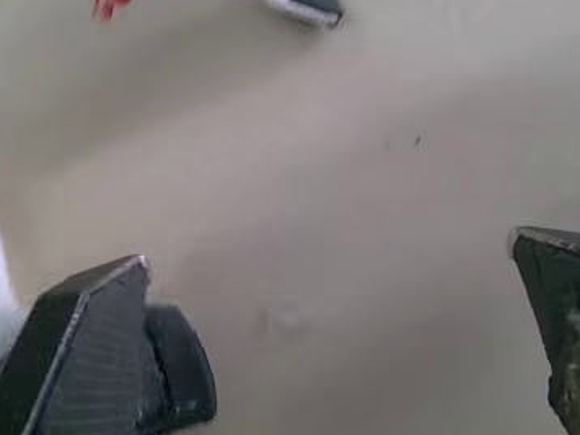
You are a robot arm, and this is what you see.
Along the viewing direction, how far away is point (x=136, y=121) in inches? 6.2
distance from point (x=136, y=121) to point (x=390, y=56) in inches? 2.6
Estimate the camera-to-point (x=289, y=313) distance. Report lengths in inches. 5.1
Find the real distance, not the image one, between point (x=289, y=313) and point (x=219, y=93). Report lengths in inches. 2.4
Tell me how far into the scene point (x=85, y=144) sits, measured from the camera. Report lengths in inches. 6.0
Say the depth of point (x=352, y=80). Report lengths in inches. 6.2
